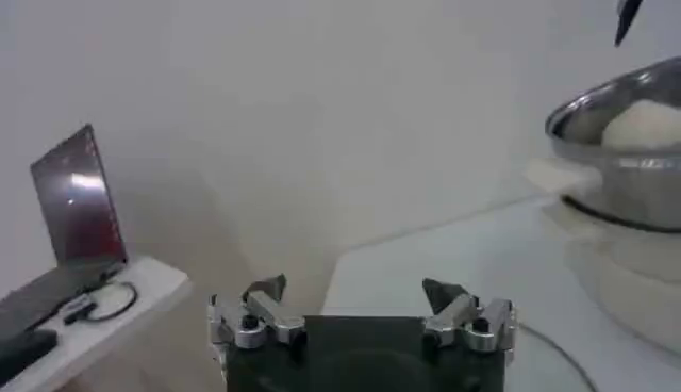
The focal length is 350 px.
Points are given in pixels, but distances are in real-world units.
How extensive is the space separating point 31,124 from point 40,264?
44.0 cm

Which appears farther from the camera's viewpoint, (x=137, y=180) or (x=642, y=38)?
(x=137, y=180)

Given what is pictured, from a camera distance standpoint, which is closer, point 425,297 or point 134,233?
point 425,297

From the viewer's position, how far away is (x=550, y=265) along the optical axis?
512mm

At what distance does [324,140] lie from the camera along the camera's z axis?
0.74 m

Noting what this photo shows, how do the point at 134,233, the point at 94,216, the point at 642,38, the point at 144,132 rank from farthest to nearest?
the point at 134,233 > the point at 144,132 > the point at 94,216 > the point at 642,38

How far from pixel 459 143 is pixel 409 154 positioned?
0.325 feet

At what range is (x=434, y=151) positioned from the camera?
703 mm

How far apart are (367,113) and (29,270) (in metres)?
1.12

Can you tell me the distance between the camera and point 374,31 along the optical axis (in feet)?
2.10

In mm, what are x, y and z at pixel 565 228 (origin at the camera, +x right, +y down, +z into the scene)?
(239, 34, 367)

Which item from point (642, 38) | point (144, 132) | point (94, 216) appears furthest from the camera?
point (144, 132)

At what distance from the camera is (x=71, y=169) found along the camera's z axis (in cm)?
70.4

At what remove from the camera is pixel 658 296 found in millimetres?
323

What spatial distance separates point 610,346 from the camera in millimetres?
370

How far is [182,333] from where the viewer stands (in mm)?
1038

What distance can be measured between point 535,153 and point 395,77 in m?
0.31

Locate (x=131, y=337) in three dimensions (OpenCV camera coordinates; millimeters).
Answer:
(-255, 173, 430)

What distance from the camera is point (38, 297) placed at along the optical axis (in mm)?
640

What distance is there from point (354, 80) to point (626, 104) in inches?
16.67

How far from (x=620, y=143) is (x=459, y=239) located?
0.33 metres

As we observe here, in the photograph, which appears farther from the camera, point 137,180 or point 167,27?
point 137,180

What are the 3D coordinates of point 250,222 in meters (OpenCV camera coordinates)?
(-0.211, 0.062, 0.849)
